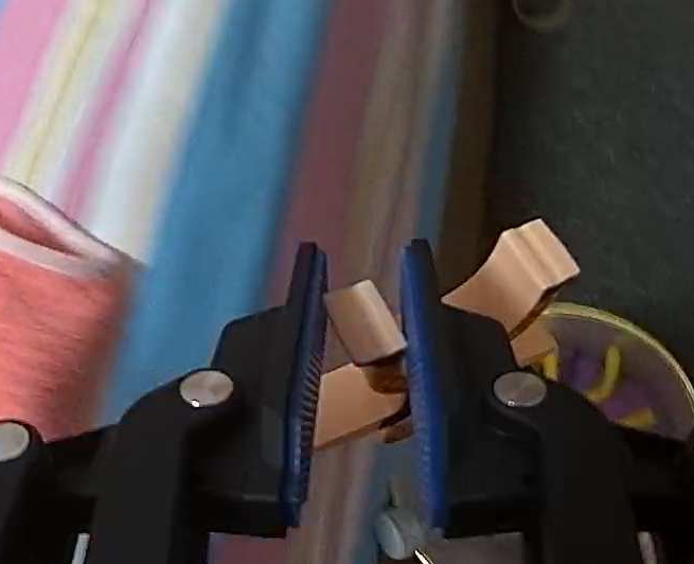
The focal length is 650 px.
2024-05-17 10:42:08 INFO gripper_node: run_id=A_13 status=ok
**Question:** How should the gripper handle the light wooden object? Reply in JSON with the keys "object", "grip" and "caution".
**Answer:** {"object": "light wooden object", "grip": "close both blue pads evenly on the part between the jaws", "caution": "lift slowly so it does not twist or slip"}

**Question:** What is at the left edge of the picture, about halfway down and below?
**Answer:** It is a coral-coloured fabric item with a pale trim along its edge.

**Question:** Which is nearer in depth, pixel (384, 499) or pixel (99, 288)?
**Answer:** Pixel (99, 288).

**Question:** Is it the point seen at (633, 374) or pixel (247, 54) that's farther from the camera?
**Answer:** The point seen at (633, 374).

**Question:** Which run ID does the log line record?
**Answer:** The log line records the run ID A_13.

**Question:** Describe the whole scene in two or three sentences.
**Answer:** A black gripper with blue pads reaches in from the bottom of the view, with a light wooden object between and behind its jaws. Below it is a striped cloth in pink, blue, white and yellow, with a coral-coloured fabric item at the left. On the right there is a dark surface and a round container with a yellowish rim.

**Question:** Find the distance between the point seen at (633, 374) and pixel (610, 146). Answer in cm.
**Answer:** Approx. 34.5 cm.

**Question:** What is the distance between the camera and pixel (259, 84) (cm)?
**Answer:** Approx. 31.2 cm.

